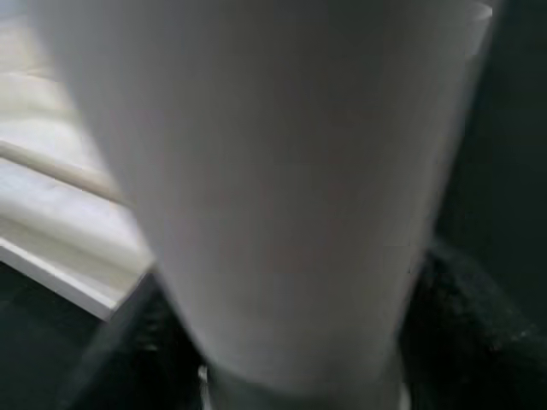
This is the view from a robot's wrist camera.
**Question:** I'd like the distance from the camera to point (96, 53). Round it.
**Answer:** Roughly 5 cm.

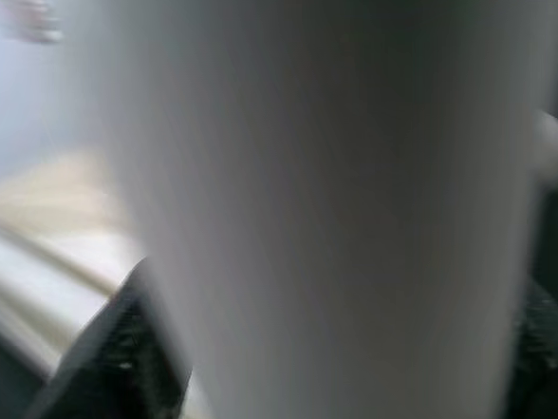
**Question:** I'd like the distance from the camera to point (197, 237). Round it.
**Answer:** Roughly 6 cm.

